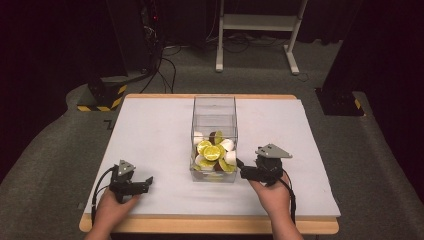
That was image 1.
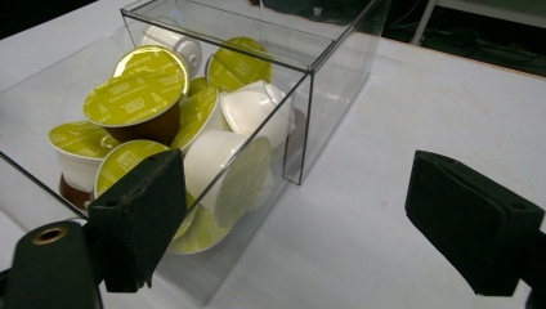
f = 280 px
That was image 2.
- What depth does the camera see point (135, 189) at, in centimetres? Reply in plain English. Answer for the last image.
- In camera coordinates, point (135, 189) has a depth of 6.7 cm.
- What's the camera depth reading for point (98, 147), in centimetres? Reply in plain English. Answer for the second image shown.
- The estimated depth of point (98, 147) from the camera is 15.5 cm.
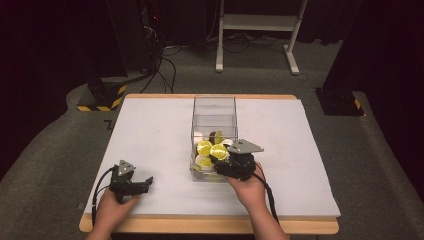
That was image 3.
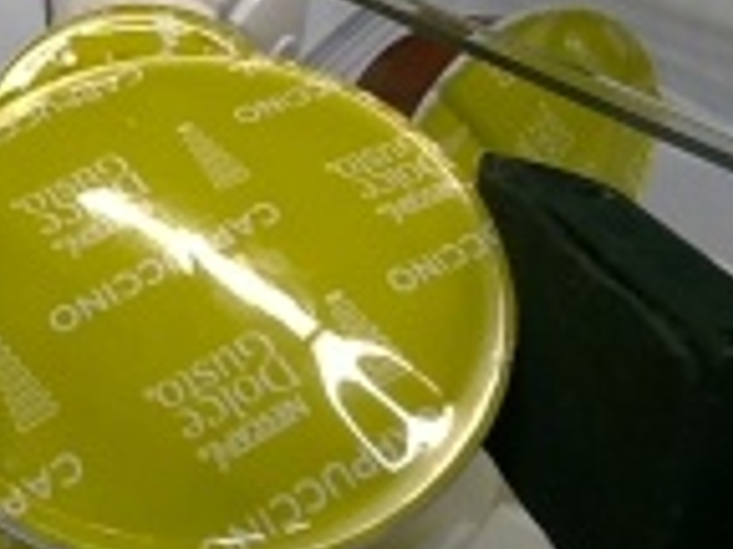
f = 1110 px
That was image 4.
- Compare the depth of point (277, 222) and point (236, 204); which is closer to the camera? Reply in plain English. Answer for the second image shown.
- Point (277, 222) and point (236, 204) differ in depth, and the closer of them is point (236, 204).
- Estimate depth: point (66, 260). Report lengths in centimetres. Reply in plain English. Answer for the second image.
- The depth of point (66, 260) is 5.1 cm.
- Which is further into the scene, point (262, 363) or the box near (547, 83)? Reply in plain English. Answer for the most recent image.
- Depth comparison of point (262, 363) and the box near (547, 83): the farther is the box near (547, 83).
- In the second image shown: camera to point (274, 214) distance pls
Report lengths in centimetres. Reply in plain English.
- Measured from the camera, point (274, 214) is 21.9 cm away.
